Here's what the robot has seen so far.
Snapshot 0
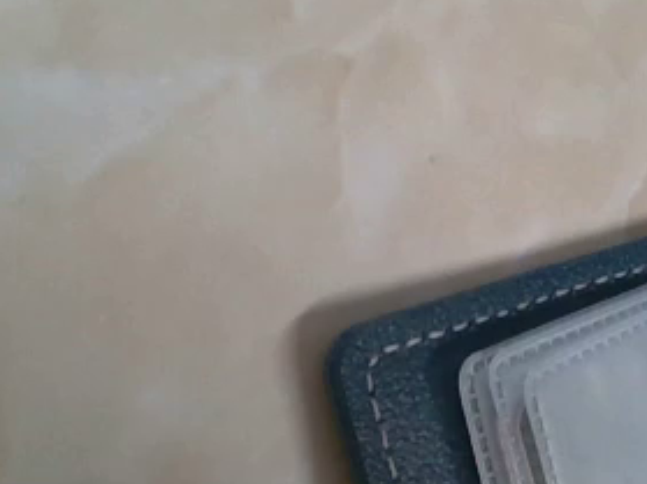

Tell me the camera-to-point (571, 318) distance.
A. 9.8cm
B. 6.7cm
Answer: A
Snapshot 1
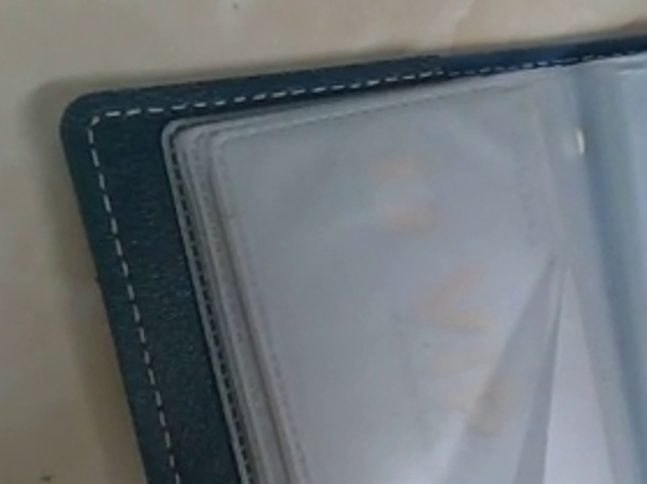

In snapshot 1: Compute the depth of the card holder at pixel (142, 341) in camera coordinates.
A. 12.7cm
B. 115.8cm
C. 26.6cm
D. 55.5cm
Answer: A
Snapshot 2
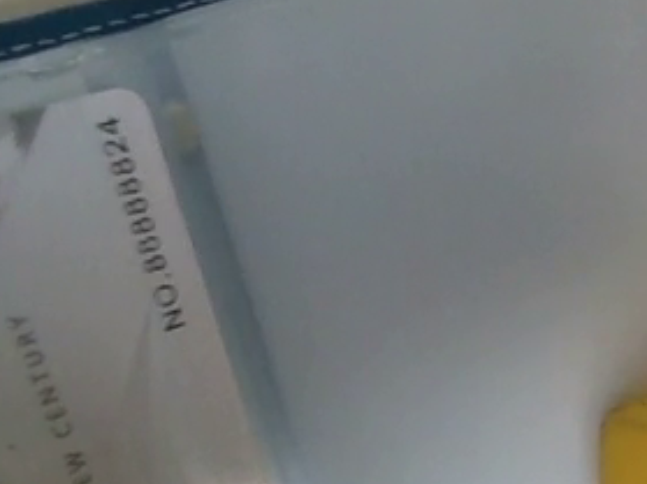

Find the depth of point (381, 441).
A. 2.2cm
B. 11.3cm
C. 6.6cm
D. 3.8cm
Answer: B
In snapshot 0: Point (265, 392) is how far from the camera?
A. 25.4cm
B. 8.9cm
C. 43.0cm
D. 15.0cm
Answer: B
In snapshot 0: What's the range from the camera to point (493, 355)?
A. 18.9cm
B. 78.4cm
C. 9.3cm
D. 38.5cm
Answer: C
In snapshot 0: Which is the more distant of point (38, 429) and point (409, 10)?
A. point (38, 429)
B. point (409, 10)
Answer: B
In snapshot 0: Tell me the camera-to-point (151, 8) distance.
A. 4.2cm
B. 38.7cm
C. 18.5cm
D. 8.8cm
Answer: D
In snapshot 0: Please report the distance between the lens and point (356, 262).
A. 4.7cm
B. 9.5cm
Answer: B
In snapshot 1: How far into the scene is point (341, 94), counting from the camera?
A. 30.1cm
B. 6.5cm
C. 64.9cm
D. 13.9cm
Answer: D
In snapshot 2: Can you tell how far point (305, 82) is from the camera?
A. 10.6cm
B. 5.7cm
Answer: A
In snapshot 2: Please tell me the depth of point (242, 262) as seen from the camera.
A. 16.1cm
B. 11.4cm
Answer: B
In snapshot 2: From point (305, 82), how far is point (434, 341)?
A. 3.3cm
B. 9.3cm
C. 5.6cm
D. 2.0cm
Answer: A
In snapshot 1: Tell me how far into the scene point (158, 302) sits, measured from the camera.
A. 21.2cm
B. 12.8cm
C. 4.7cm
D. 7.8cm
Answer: B
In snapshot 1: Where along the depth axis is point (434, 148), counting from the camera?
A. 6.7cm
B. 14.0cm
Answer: B
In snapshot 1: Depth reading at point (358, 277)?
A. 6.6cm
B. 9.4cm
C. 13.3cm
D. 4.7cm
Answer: C
